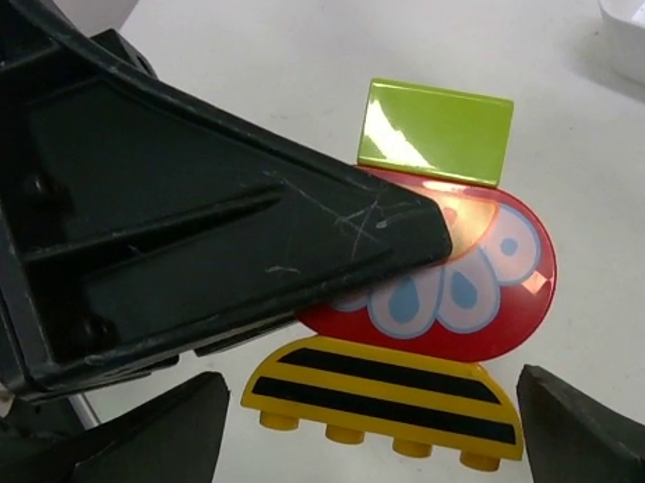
Which way sideways should the lime green brick at <436, 131> move so that it sits halfway across the photo horizontally?
[a] right [b] left
b
Can you confirm whether the lime green brick at <436, 131> is wider than 2.8 centimetres?
[a] Yes [b] No
b
